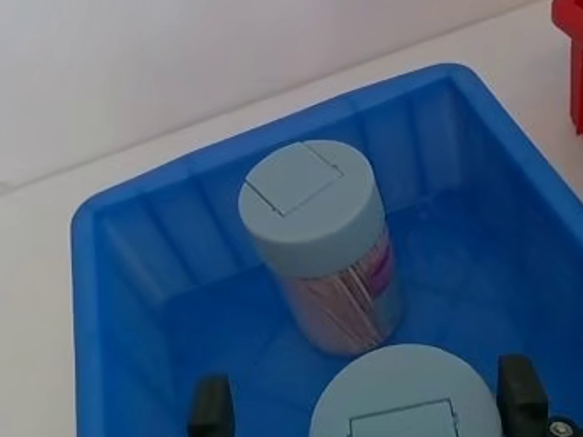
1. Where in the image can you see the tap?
Not in view
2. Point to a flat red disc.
No flat red disc in view
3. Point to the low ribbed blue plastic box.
(305, 119)
